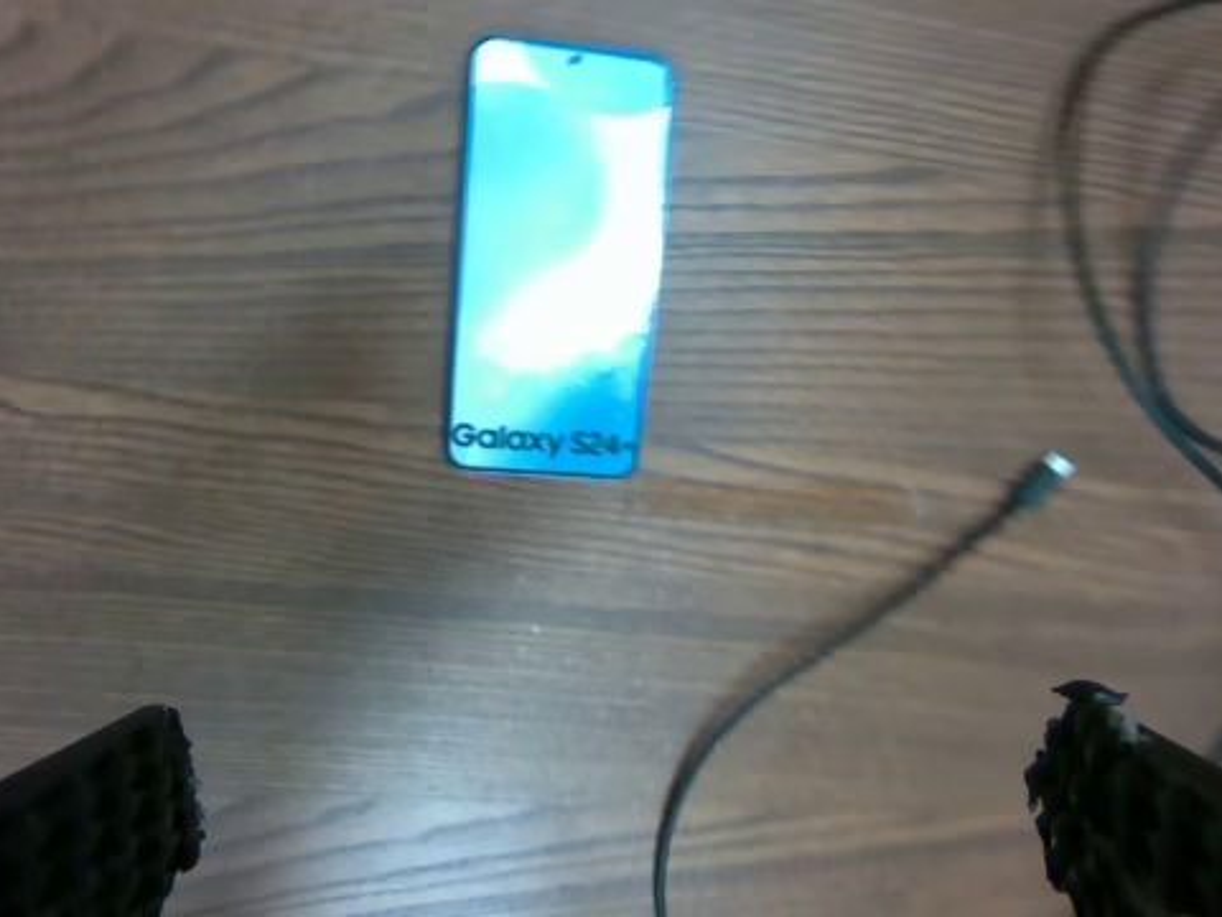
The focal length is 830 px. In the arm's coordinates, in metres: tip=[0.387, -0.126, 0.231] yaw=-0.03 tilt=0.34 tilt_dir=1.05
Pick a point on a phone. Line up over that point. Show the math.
Phone: pixel (566, 189)
Where the gripper would land: (490, 456)
Offset right in the picture ≈ 0.028 m
Offset up in the picture ≈ 0.099 m
Picture right, in the arm's axes = (cos(yaw), sin(yaw)) = (cos(-0.03), sin(-0.03)) = (1.000, -0.030)
Picture up, in the arm's axes = (-sin(yaw), cos(yaw)) = (0.030, 1.000)
Move = offset right × picture right + offset up × picture up = 0.028 × (1.000, -0.030) + 0.099 × (0.030, 1.000) = (0.031, 0.098) m
New position = tip + move = (0.387, -0.126) + (0.031, 0.098) = (0.418, -0.028) m
Length of the move = √(0.031² + 0.098²) = 0.103 m
Lined up before moving (within 0.02 m)? 0.103 ≥ 0.02, so no
